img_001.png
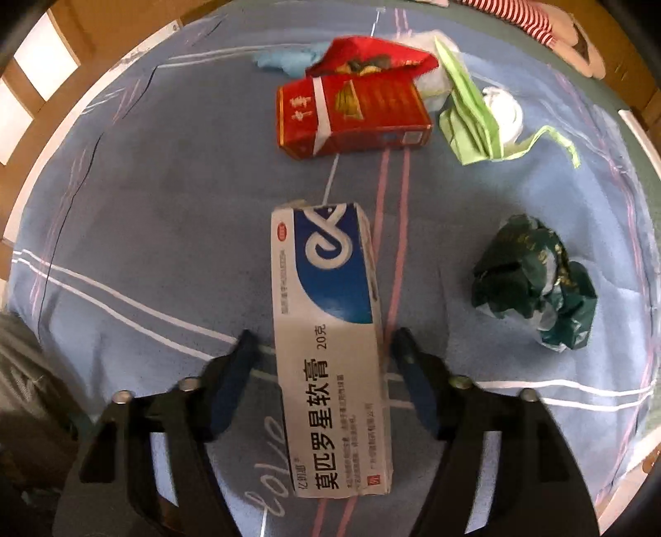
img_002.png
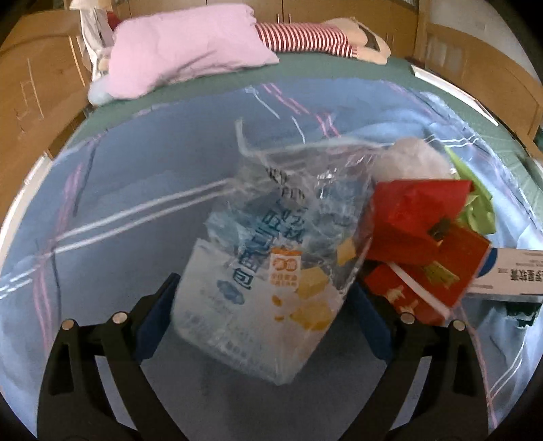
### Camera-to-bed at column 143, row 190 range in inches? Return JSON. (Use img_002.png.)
{"answer_in": 7.1}

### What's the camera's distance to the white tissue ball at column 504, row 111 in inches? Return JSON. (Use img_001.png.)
{"answer_in": 5.2}

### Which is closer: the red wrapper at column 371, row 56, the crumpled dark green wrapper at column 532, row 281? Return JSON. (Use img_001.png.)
{"answer": "crumpled dark green wrapper"}

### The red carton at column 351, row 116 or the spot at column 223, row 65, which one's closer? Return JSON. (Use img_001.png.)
{"answer": "red carton at column 351, row 116"}

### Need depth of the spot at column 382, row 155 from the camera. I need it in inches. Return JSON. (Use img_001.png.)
{"answer_in": 5.8}

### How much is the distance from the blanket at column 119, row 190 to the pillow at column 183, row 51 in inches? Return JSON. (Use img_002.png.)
{"answer_in": 18.0}

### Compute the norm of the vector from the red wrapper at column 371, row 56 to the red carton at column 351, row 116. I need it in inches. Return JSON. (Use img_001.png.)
{"answer_in": 2.0}

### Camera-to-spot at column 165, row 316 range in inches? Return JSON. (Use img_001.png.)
{"answer_in": 4.9}

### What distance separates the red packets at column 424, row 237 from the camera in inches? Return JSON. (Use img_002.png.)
{"answer_in": 3.4}

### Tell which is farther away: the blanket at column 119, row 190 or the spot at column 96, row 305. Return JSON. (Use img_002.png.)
{"answer": "blanket at column 119, row 190"}

